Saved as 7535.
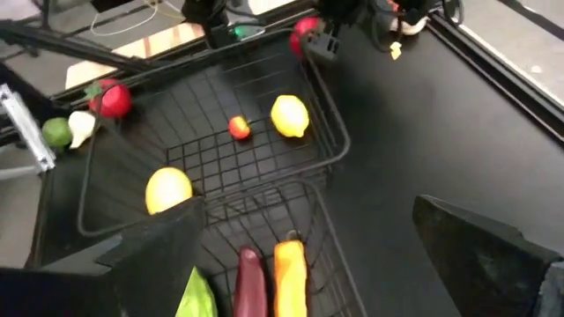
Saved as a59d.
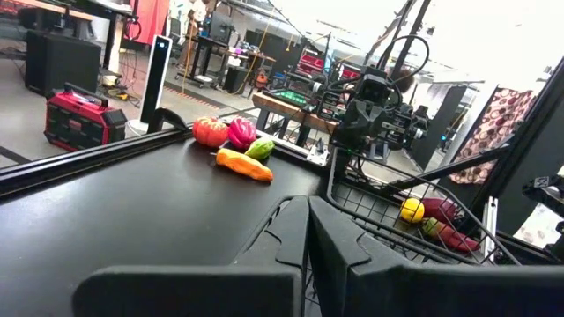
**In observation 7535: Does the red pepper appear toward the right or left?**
left

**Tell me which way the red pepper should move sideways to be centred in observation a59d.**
left

